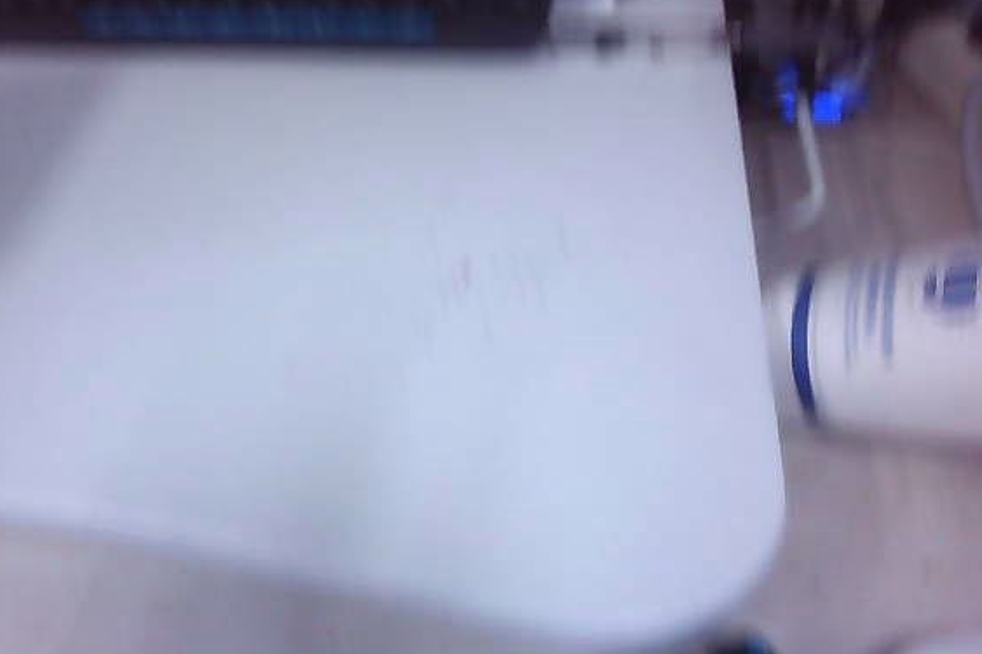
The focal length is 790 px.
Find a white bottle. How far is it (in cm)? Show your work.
Position in the image: (885, 337)
Opposite edges: (873, 257), (873, 435)
Size in pixels = 435 - 257 = 178 px
Actual size ≈ 5.8 cm
Depth = focal length * actual size / size in pixels = 790 * 5.8 / 178 = 25.7 cm
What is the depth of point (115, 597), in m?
0.276
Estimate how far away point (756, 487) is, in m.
0.220
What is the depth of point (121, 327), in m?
0.288
